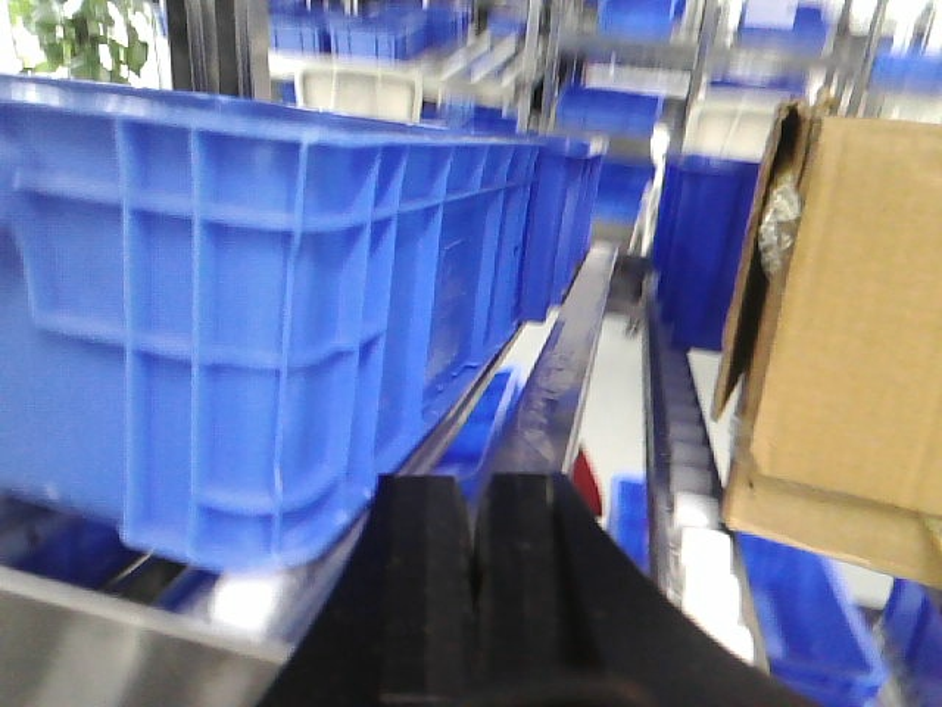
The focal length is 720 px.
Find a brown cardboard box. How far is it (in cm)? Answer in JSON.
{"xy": [854, 310], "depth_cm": 31.2}
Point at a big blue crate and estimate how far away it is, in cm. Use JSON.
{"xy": [249, 310], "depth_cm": 24.8}
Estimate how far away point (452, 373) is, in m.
0.487
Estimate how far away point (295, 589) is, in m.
0.289
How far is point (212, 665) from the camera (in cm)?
20.3
